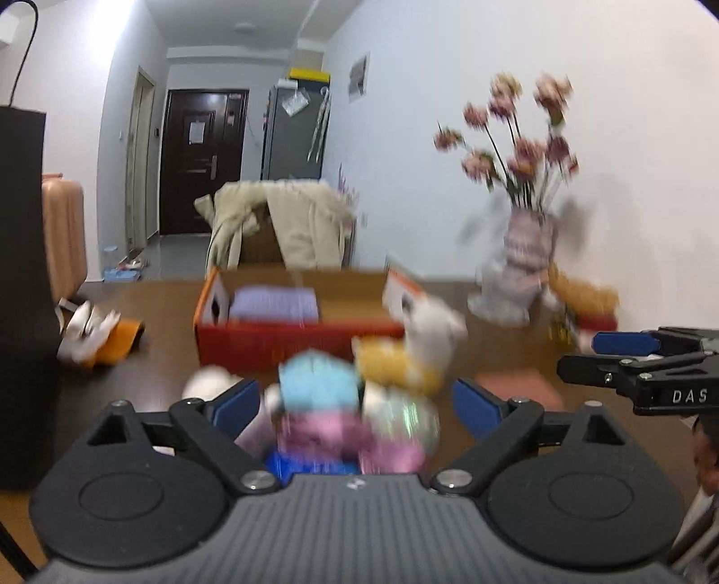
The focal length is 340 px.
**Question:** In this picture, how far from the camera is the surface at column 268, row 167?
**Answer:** approx. 2.82 m

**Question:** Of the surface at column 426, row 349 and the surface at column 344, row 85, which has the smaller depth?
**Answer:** the surface at column 426, row 349

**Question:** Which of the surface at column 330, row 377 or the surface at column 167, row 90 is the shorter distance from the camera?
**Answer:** the surface at column 330, row 377

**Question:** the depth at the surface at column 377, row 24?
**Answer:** approx. 1.72 m

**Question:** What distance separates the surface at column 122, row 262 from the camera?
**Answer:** approx. 2.65 m

